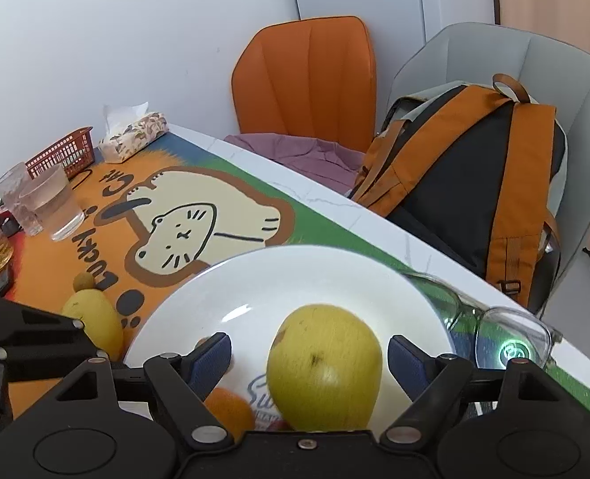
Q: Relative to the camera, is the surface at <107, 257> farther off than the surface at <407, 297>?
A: yes
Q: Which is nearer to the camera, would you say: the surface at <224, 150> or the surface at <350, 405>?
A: the surface at <350, 405>
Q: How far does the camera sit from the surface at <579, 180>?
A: around 32.9 cm
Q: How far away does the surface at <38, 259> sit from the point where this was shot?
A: around 41.4 cm
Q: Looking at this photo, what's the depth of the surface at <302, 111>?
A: around 101.1 cm
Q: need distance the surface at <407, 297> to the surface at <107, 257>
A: around 34.7 cm
